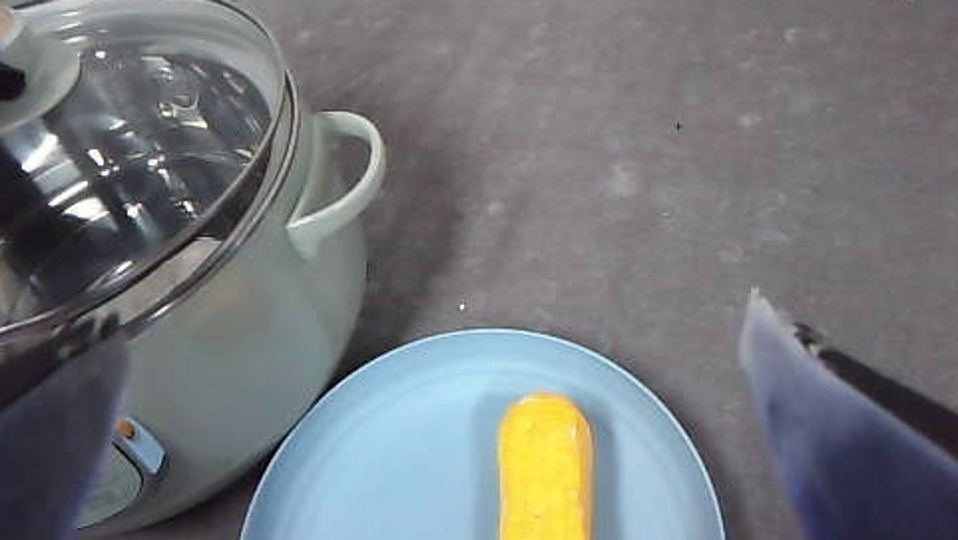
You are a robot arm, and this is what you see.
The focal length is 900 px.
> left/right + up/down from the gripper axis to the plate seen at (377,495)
You'd move 30 millimetres to the left and 215 millimetres down.
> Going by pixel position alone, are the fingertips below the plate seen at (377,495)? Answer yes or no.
No.
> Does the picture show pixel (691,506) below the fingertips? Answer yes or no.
Yes.
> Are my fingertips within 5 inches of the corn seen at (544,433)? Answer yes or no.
No
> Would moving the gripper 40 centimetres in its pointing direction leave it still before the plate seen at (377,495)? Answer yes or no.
No
